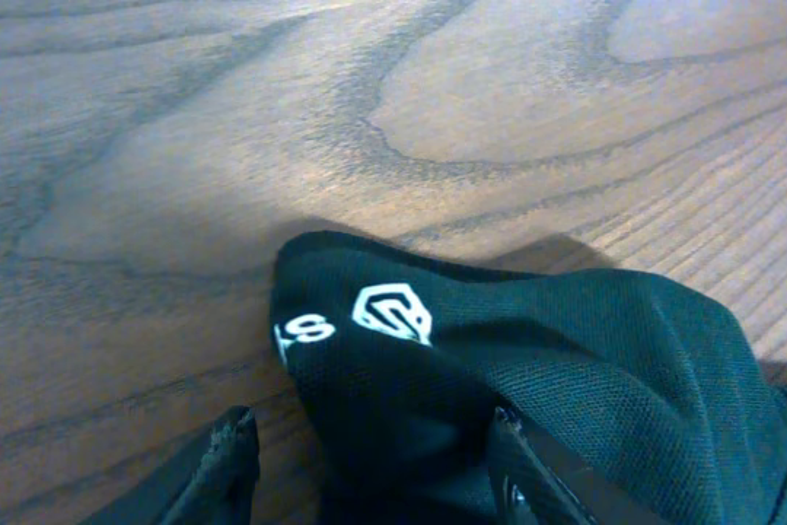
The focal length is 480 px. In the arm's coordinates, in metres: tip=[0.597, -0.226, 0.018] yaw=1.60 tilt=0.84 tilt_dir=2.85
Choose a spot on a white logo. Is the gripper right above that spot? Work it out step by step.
White logo: at (389, 311)
Spot straight below the gripper: (364, 430)
Error right in the picture ≈ 0.004 m
Error up in the picture ≈ 0.025 m
Picture right, in the arm's axes = (cos(yaw), sin(yaw)) = (cos(1.60), sin(1.60)) = (-0.029, 1.000)
Picture up, in the arm's axes = (-sin(yaw), cos(yaw)) = (-1.000, -0.029)
Move = error right * picture right + error up * picture up = 0.004 * (-0.029, 1.000) + 0.025 * (-1.000, -0.029) = (-0.025, 0.003) m
Target = tip + move = (0.597, -0.226) + (-0.025, 0.003) = (0.572, -0.223) m
Length of the move = sqrt((-0.025)^2 + 0.003^2) = 0.025 m
Lined up (within 0.02 m)? 0.025 >= 0.02, so no
